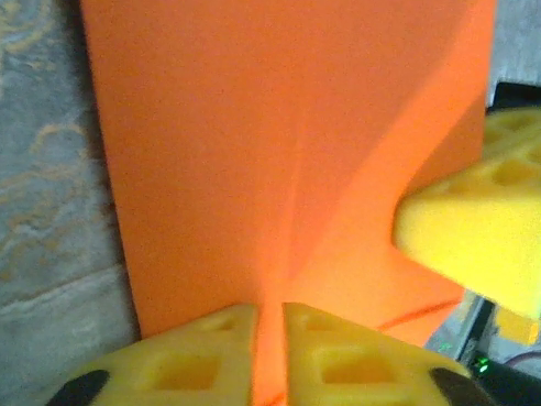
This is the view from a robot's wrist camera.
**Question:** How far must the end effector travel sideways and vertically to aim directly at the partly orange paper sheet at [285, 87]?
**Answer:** Getting the TCP in line with the partly orange paper sheet takes 0.4 cm to the right and 4.7 cm up.

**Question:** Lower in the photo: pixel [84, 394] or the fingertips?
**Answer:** Pixel [84, 394] is lower in the photo.

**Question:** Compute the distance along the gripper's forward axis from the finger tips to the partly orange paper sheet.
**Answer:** Looking down the gripper's axis, the fingertips are behind the partly orange paper sheet by 2.0 cm.

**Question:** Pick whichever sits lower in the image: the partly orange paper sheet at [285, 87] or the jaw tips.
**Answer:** In the image, the jaw tips appear lower than the partly orange paper sheet at [285, 87].

